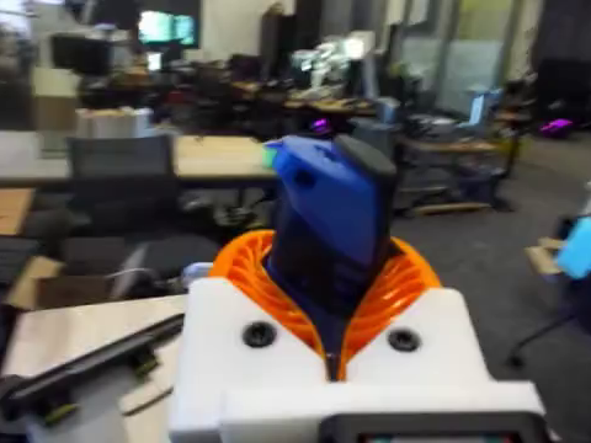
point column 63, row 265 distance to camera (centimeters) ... 118.8
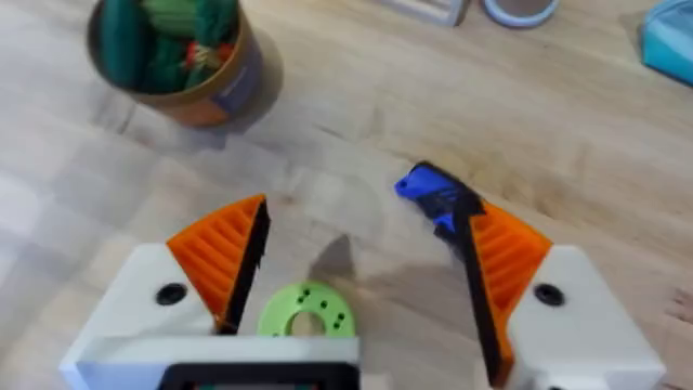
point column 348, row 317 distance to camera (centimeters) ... 35.7
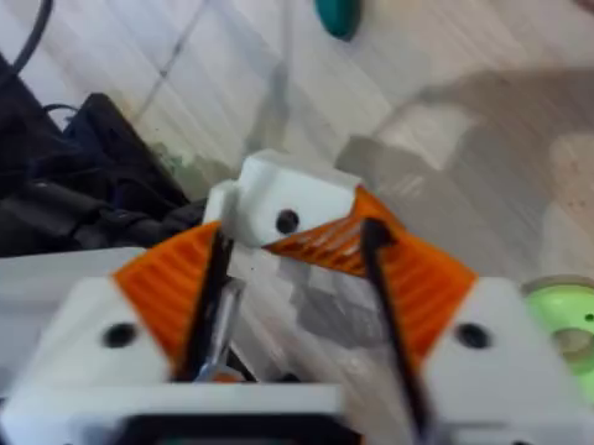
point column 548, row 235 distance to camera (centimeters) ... 33.2
